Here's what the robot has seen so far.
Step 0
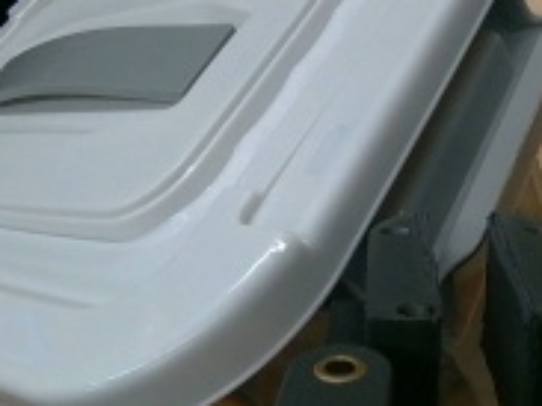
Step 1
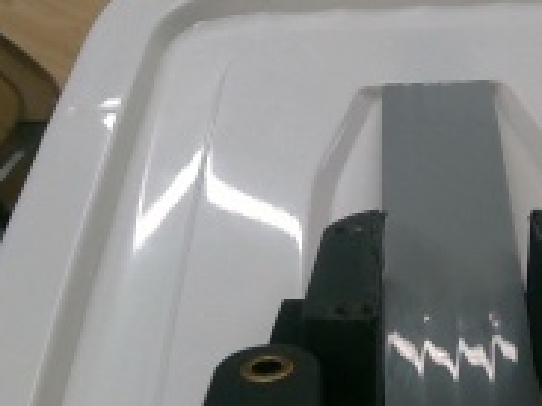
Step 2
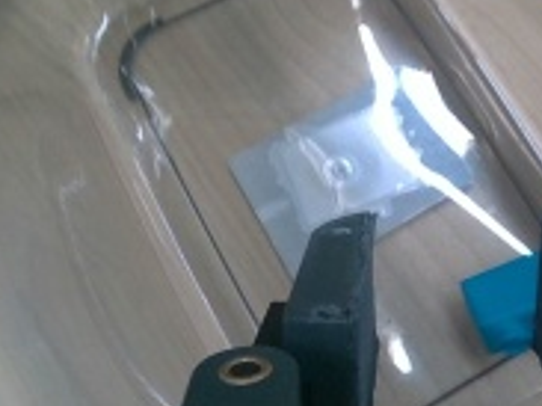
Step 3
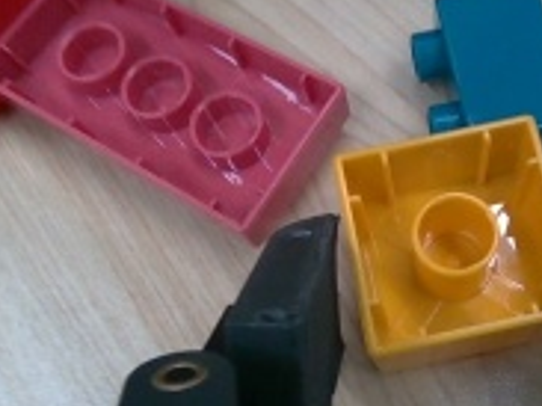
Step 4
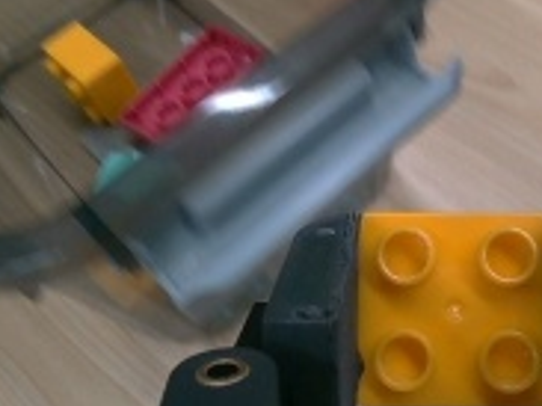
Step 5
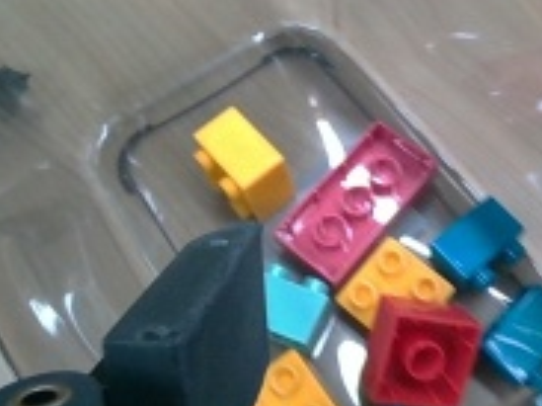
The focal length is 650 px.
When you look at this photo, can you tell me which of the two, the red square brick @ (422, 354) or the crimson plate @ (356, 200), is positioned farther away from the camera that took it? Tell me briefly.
The crimson plate, I'd say.
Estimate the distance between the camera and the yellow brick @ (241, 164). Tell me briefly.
Somewhere near 0.240 m.
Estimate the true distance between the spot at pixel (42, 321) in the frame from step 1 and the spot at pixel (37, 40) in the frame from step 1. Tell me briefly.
Approximately 0.419 m.
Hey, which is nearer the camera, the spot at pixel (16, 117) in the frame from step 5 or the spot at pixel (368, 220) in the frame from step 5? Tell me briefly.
The spot at pixel (368, 220) in the frame from step 5.
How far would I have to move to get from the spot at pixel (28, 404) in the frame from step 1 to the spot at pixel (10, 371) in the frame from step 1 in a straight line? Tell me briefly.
Roughly 0.006 m in a straight line.
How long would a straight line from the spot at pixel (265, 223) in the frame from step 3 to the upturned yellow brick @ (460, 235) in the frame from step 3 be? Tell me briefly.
~0.036 m
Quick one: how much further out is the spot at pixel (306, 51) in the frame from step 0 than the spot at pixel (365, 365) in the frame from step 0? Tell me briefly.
Something like 0.077 m.
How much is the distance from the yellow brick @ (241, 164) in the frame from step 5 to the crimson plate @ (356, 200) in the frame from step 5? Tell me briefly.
About 0.045 m, straight-line.
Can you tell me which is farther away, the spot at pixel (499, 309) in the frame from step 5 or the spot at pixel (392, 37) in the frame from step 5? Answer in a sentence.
The spot at pixel (392, 37) in the frame from step 5 is further.
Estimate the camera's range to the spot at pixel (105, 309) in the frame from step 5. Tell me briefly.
Depth: 0.267 m.
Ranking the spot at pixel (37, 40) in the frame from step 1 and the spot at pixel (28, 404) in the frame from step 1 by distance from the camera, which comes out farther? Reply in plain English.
The spot at pixel (37, 40) in the frame from step 1, by depth.
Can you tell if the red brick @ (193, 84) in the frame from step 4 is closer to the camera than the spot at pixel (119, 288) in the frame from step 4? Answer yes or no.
No
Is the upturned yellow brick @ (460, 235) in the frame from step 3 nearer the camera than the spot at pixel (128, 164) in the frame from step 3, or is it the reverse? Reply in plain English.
Closer: the upturned yellow brick @ (460, 235) in the frame from step 3
